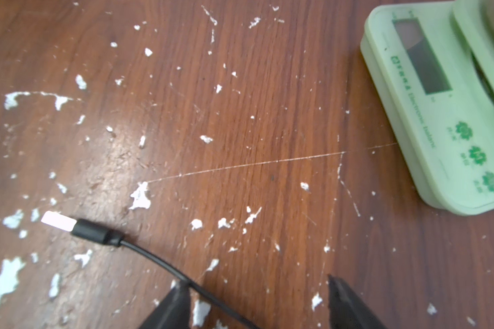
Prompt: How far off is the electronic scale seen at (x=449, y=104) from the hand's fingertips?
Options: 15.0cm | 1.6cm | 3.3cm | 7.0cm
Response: 15.0cm

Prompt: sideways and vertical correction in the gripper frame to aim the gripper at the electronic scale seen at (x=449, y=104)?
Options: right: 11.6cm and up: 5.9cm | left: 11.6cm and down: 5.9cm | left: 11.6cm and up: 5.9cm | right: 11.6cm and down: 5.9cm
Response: right: 11.6cm and up: 5.9cm

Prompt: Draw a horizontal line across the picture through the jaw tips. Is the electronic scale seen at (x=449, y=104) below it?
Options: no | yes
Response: no

